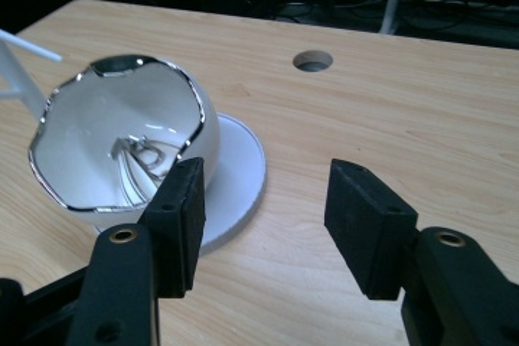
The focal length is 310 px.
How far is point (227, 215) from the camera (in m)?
0.253
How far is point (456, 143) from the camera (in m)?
0.284
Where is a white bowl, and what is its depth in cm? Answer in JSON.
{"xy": [129, 118], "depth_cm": 28.1}
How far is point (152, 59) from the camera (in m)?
0.225
